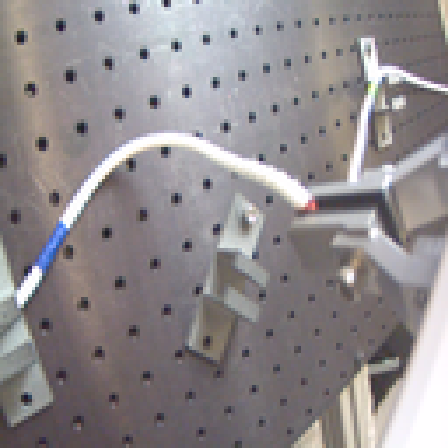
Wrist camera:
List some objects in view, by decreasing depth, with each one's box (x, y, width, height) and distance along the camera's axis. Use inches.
gray metal bracket: [357, 38, 49, 112], 14.2 in
gray metal bracket: [186, 196, 84, 168], 9.0 in
gray metal bracket: [0, 242, 52, 185], 7.1 in

